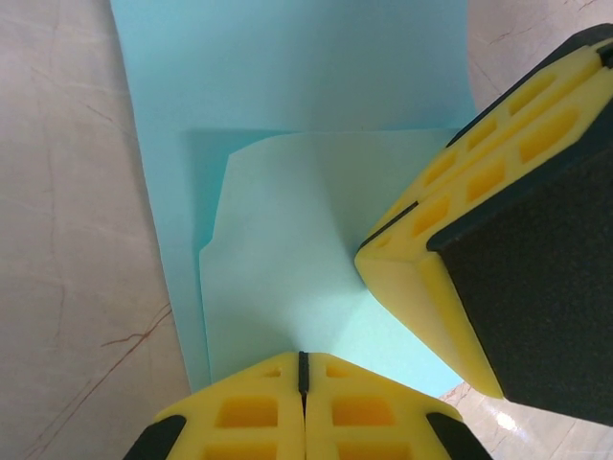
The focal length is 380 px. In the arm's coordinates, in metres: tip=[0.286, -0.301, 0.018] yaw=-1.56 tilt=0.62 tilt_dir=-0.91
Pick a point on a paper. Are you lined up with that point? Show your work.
Paper: at (217, 71)
Going straight down, the gripper lands at: (299, 369)
Offset right in the image ≈ -0.019 m
Offset up in the image ≈ 0.069 m
Image right, in the arm's axes = (cos(yaw), sin(yaw)) = (cos(-1.56), sin(-1.56)) = (0.011, -1.000)
Image up, in the arm's axes = (-sin(yaw), cos(yaw)) = (1.000, 0.011)
Move = offset right * image right + offset up * image up = -0.019 * (0.011, -1.000) + 0.069 * (1.000, 0.011) = (0.069, 0.020) m
Goal = tip + move = (0.286, -0.301) + (0.069, 0.020) = (0.355, -0.281) m
Length of the move = sqrt(0.069^2 + 0.020^2) = 0.072 m
Lined up (within 0.02 m)? 0.072 >= 0.02, so no
